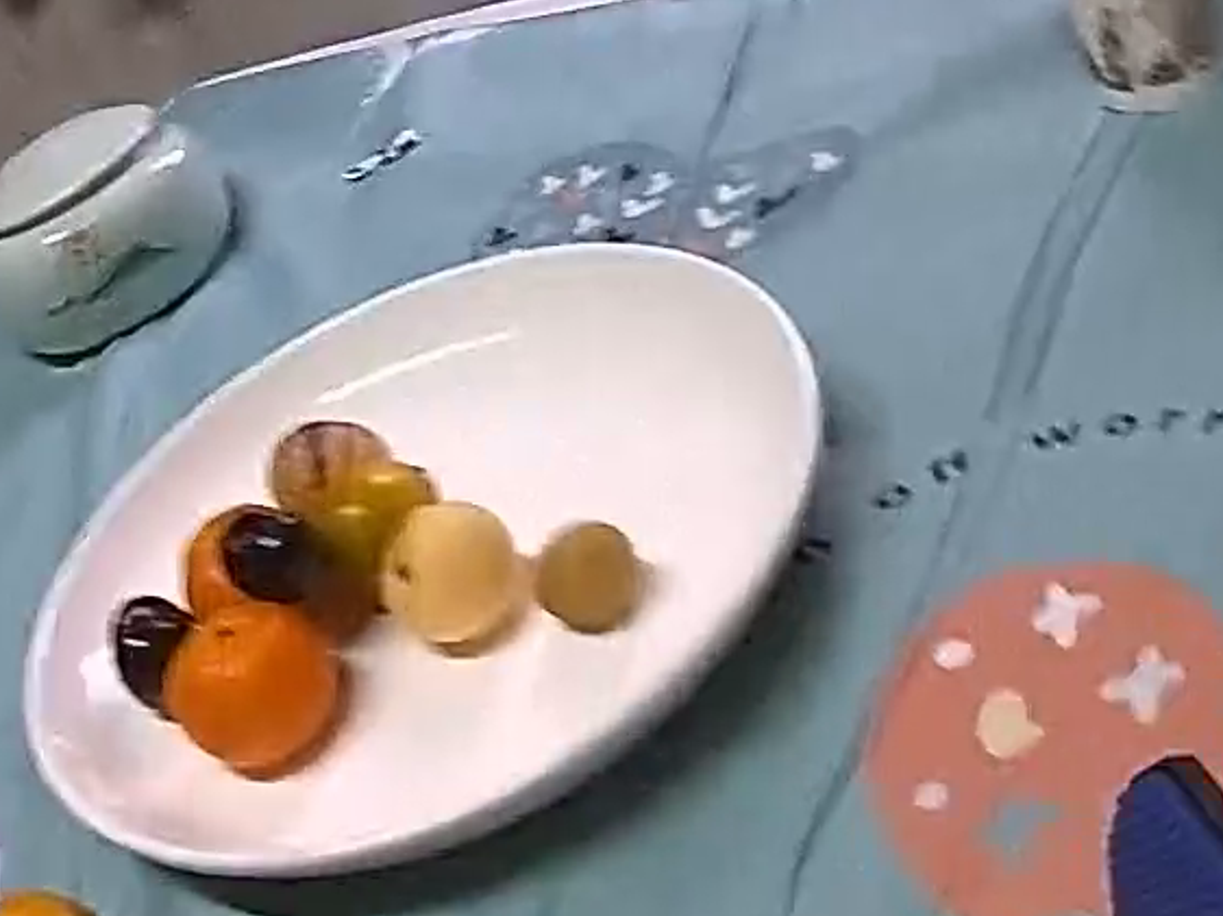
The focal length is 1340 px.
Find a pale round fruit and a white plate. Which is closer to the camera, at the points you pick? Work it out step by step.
Pale round fruit: at (449, 568), depth: about 35.3 cm
White plate: at (643, 392), depth: about 42.5 cm
Comparison: 35.3 < 42.5
Answer: pale round fruit
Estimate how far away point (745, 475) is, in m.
0.37
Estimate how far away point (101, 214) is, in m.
0.60
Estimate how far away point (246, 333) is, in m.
0.58
